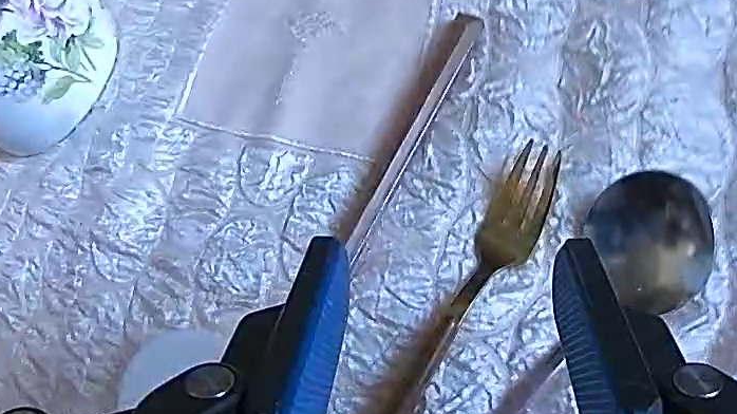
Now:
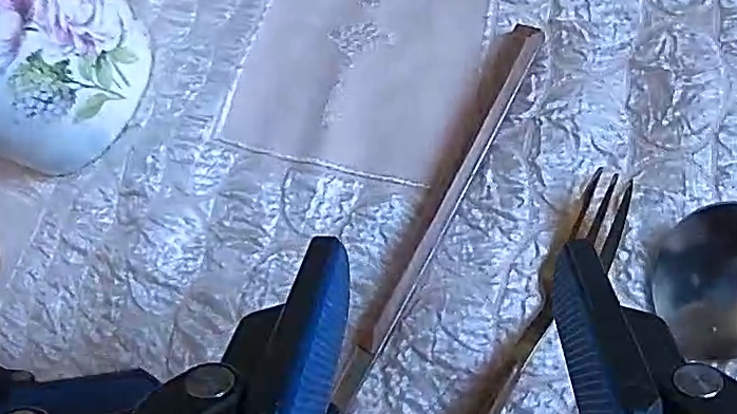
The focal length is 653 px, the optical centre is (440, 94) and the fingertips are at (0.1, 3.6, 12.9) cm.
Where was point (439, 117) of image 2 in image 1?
[384, 97]
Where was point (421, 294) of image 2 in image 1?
[366, 257]
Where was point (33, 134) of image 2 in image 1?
[4, 113]
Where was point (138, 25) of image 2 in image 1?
[105, 14]
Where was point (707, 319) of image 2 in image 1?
[631, 277]
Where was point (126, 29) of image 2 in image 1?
[94, 16]
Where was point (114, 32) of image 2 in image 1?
[83, 18]
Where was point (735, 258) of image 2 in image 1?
[653, 217]
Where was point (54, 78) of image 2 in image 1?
[26, 58]
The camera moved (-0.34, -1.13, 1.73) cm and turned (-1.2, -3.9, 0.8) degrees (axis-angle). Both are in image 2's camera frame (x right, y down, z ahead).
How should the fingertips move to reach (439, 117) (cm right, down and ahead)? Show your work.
In image 1: (384, 97)
Lens distortion: small
With the camera's turn undone = (384, 97) rotated by (1.2, 3.9, -0.8) degrees = (429, 84)
Disparity in y = 84 - 117 = -33 px
Pixels from centre = 84 - 94 = -10 px
Depth = (focal length × move down - pixels from centre × move ahead) / disparity = (653 × (-1.13) - (-10) × 1.73) / (-33) = (-737.89 - (-17.3)) / (-33) = -720.59 / (-33) = 21.8 cm
Right of the camera = (x - centre x) × depth / focal length = (439 - 440) × 21.8 / 653 = 0.0 cm
Down from the camera = (y - centre y) × depth / focal length = (117 - 94) × 21.8 / 653 = 0.8 cm
From the fingertips = (right, down, depth) - fingertips = (0.0, 0.8, 21.8) - (0.1, 3.6, 12.9) = (-0.1, -2.8, 8.9) cm
Between the fingers? no
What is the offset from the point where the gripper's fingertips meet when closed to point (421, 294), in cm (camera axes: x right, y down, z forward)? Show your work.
In image 1: (366, 257)
Lens distortion: small
With the camera's turn undone = (366, 257) rotated by (1.2, 3.9, -0.8) degrees = (413, 242)
Disparity in y = 242 - 294 = -52 px
Pixels from centre = 242 - 94 = 148 px
Depth = (focal length × move down - pixels from centre × move ahead) / disparity = (653 × (-1.13) - 148 × 1.73) / (-52) = (-737.89 - 256.04) / (-52) = -993.93 / (-52) = 19.1 cm
Right of the camera ≈ -0.6 cm
Down from the camera ≈ 6.0 cm
From the fingertips = (right, down, depth) - fingertips = (-0.6, 6.0, 19.1) - (0.1, 3.6, 12.9) = (-0.7, 2.4, 6.2) cm
Between the fingers? no
